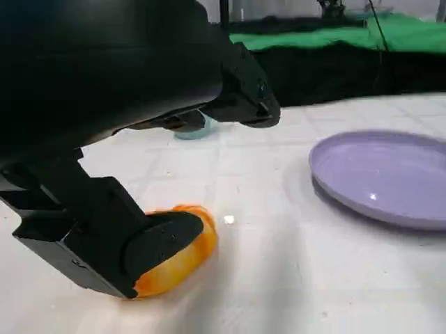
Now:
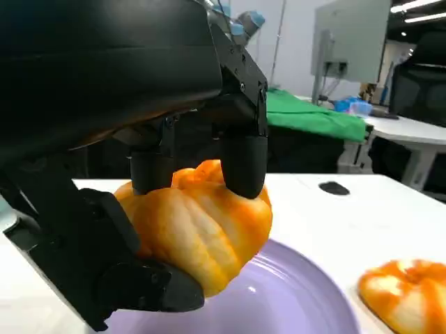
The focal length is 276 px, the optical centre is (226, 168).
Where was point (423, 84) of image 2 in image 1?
out of view
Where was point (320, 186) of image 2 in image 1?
out of view
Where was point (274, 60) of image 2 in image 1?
out of view
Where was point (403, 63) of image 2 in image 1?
out of view
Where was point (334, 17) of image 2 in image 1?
out of view
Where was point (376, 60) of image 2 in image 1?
out of view
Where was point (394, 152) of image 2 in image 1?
out of view
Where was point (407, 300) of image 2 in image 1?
out of view
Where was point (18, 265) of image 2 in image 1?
[236, 156]
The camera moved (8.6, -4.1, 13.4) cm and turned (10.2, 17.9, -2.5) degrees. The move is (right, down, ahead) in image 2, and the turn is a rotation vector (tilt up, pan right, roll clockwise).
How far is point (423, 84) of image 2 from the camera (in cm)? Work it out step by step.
Match in image 1: out of view, so can't triangulate
Depth ≈ 169.2 cm
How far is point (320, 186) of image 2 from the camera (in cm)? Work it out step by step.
Match in image 1: out of view, so can't triangulate
Depth ≈ 55.1 cm
